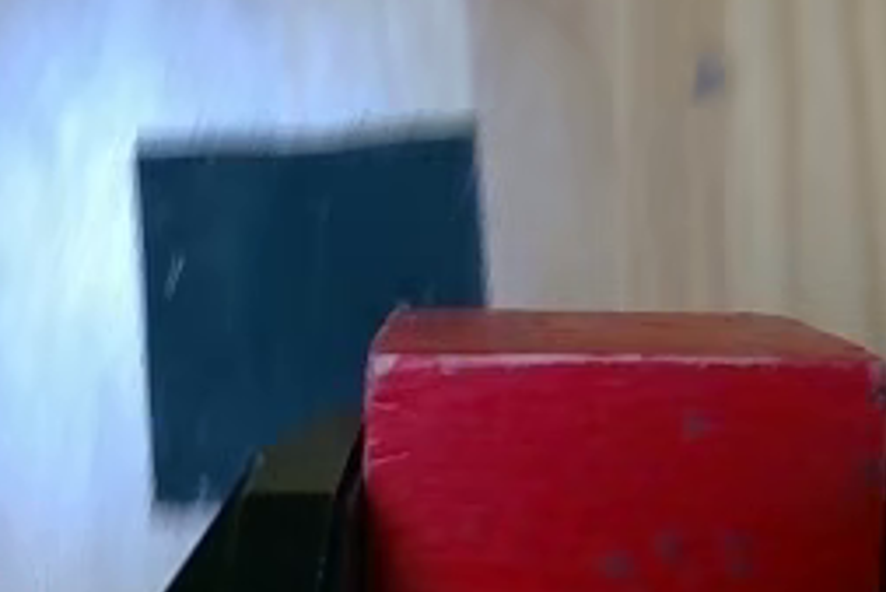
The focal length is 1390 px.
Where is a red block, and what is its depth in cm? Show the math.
Pixel: (625, 579)
Edge pixels: (370, 579), (878, 588)
Size in pixels = sqrt((878 - 370)**2 + (588 - 579)**2) = 508 px
Real size ~ 4.1 cm
Depth = focal length * real size / size in pixels = 1390 * 4.1 / 508 = 11.2 cm
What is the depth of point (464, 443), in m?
0.108
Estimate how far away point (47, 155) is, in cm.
20.2
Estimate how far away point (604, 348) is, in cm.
11.0
